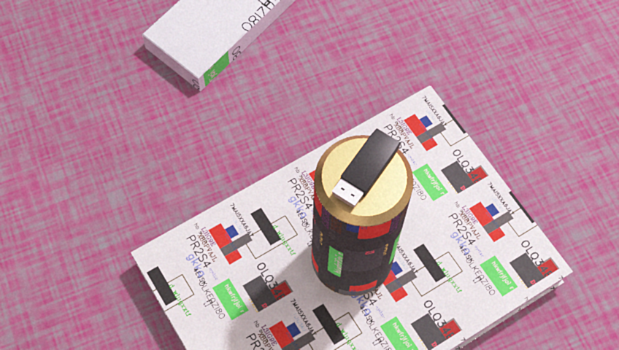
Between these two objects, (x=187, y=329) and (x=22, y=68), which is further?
(x=22, y=68)

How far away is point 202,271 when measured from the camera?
62.9 centimetres

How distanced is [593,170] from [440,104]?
0.391ft

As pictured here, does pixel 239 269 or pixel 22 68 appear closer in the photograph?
pixel 239 269

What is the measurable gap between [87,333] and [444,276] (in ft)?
0.78

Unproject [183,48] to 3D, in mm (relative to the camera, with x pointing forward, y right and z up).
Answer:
(701, -91, 92)

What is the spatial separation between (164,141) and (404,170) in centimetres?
23.9

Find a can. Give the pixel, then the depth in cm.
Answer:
(361,228), 50.8 cm

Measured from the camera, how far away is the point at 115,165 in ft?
2.25

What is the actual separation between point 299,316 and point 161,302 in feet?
0.29

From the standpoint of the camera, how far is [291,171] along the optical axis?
659 millimetres

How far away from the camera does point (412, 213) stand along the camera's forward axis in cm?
64.7

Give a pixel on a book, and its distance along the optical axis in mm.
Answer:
(428, 289), 626 mm

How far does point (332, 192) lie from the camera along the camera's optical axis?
502 millimetres

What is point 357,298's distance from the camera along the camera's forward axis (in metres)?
0.62

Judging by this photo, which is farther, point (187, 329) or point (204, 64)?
point (204, 64)

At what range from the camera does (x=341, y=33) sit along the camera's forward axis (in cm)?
73.2

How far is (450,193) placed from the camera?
65.3 centimetres

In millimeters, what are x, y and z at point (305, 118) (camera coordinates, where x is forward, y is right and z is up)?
(702, -3, 41)
